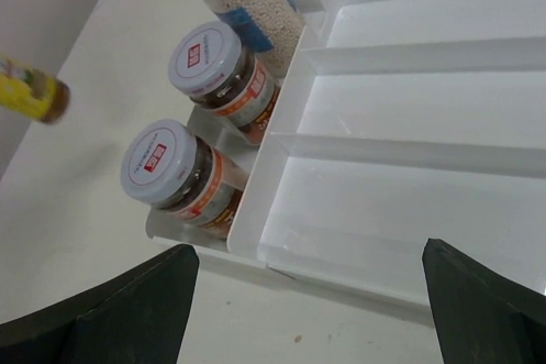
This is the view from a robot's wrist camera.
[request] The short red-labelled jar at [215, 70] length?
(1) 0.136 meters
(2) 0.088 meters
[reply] 2
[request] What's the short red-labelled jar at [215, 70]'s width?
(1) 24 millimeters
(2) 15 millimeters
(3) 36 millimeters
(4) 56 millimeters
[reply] 4
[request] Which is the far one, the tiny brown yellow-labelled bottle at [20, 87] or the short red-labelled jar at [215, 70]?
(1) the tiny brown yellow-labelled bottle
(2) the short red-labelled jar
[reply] 1
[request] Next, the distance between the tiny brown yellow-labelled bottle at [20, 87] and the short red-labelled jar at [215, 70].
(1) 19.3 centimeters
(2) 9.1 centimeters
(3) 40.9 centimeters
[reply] 1
